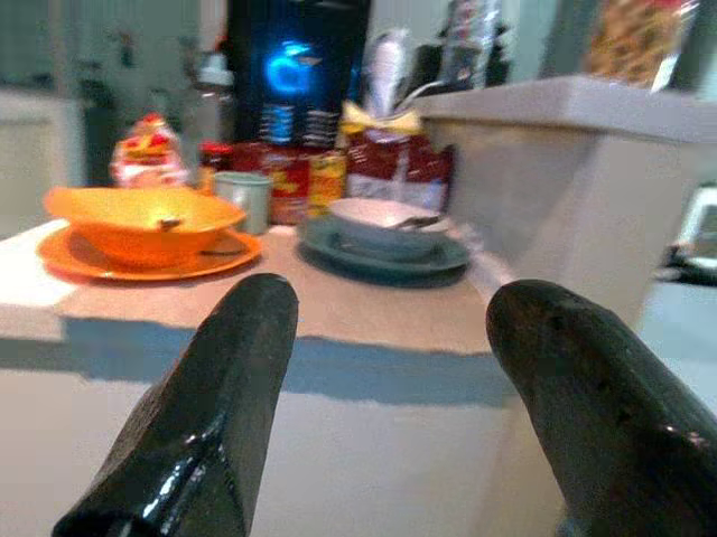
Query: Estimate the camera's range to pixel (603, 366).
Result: 2.6 inches
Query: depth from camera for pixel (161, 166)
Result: 26.7 inches
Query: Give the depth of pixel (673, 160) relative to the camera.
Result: 14.4 inches
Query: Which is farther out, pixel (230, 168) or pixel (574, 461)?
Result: pixel (230, 168)
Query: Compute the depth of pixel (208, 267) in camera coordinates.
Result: 18.4 inches
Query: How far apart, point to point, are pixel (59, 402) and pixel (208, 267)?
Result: 7.2 inches
